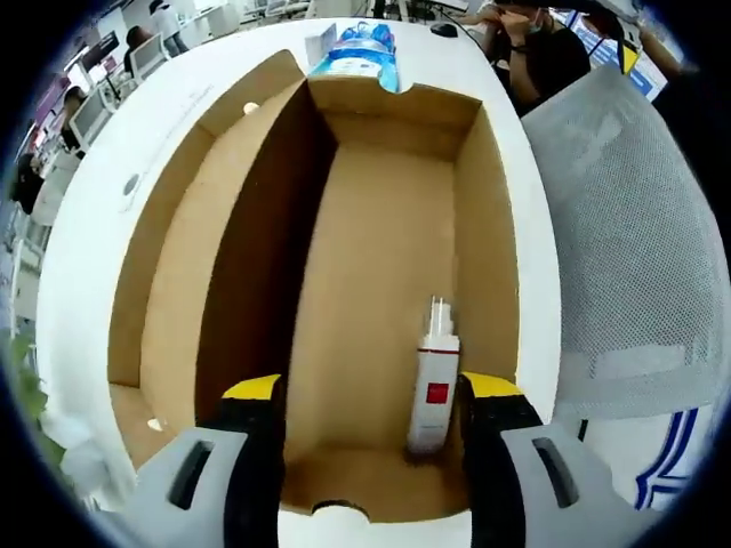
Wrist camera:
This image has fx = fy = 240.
How far apart are the spot at pixel (209,120) and the open brown cardboard shoe box at (377,228) in real space, point to point in meters? Answer: 0.23 m
Would you say the spot at pixel (303,393) lies more than 0.099 m from where the camera is? Answer: Yes
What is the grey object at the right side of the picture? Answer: A mesh chair back
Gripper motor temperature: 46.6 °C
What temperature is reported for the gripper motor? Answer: 46.6 °C
What's the distance from my viewpoint to the spot at pixel (219,348) in meters? Answer: 0.10 m
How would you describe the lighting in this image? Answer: Bright indoor lighting
Who is nearer to the camera, the red label at (436,394) or the open brown cardboard shoe box at (377,228)? Answer: The red label
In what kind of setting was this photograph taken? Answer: It was taken in an indoor office-like room with desks, chairs and several people.
